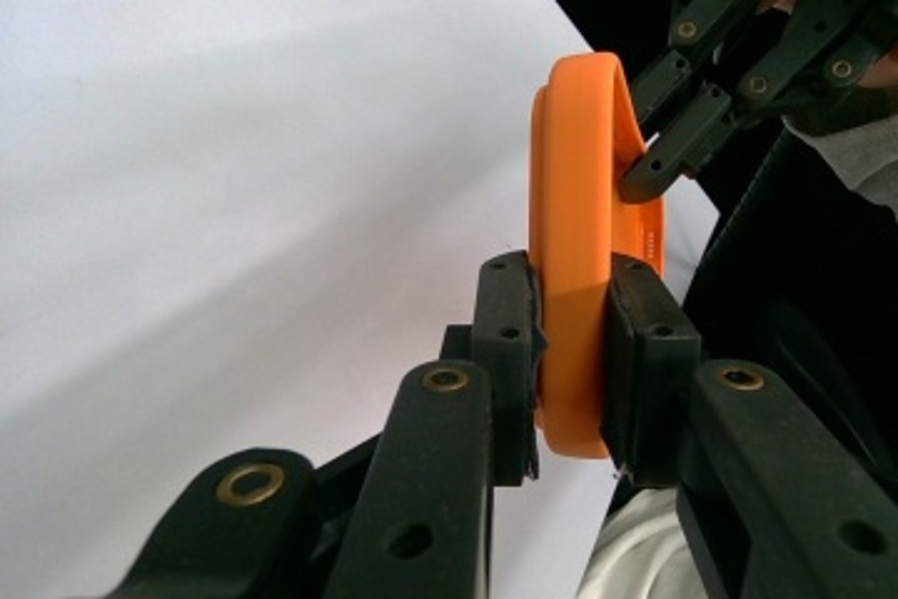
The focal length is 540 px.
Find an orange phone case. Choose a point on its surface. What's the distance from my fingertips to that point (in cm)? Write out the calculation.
Where the fingertips would meet: at (577, 330), depth ≈ 11.2 cm
Orange phone case: at (584, 225), depth ≈ 10.0 cm
Ahead = object depth - fingertip depth = 10.0 - 11.2 = -1.2 cm
Right of the fingertips ≈ 0.0 cm
Down from the fingertips ≈ -2.0 cm
Straight-line distance = sqrt(ahead^2 + right^2 + down^2) = sqrt((-1.2)^2 + 0.0^2 + (-2.0)^2) = 2.3 cm
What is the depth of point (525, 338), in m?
0.083
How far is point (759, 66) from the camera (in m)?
0.153
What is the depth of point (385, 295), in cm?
22.1
